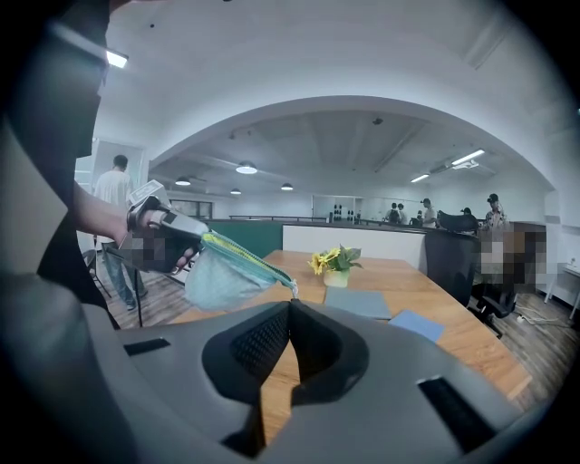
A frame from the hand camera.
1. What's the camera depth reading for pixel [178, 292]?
1.51 meters or so.
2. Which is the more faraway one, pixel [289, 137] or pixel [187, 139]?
Pixel [289, 137] is deeper.
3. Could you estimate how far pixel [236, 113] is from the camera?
1.18 meters from the camera.
